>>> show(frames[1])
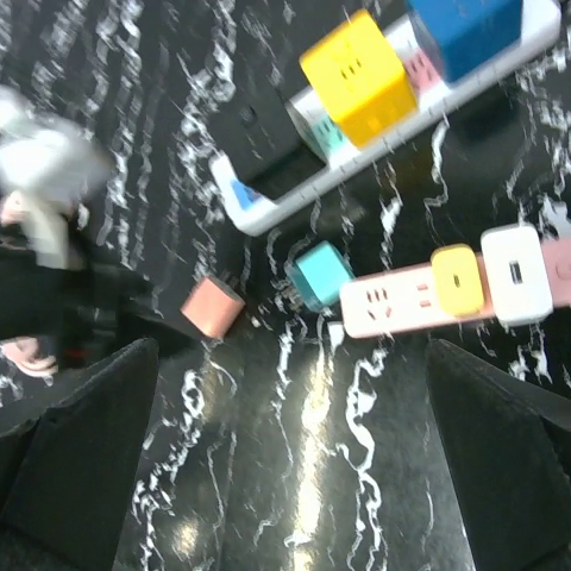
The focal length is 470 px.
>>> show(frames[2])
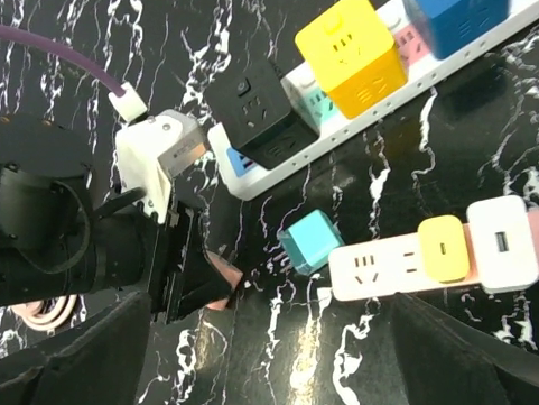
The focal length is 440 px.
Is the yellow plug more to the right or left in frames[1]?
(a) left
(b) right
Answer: (b) right
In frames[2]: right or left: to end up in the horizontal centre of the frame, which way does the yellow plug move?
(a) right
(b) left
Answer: (b) left
